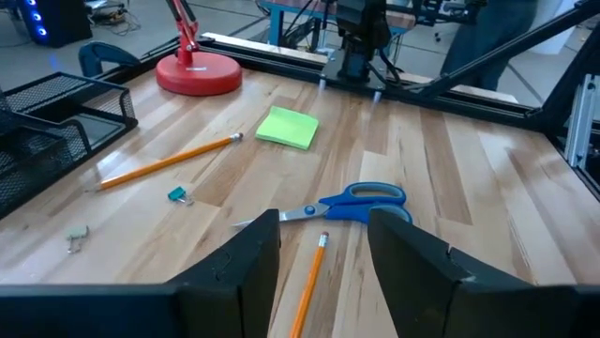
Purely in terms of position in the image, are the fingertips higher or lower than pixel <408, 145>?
The fingertips are lower in the image.

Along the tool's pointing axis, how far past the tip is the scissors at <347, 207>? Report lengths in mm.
192 mm from the fingertips.

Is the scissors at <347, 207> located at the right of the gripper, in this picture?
Yes

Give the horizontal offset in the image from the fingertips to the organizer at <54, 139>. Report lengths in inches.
It's 10.5 in left.

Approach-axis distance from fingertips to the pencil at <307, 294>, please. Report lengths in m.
Roughly 0.100 m ahead of the tips.

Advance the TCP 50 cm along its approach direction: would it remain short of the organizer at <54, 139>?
No

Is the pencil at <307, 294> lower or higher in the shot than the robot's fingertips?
The pencil at <307, 294> is lower in the shot.

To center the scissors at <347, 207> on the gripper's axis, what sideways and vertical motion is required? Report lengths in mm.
The gripper should go 37 mm right and 89 mm down.

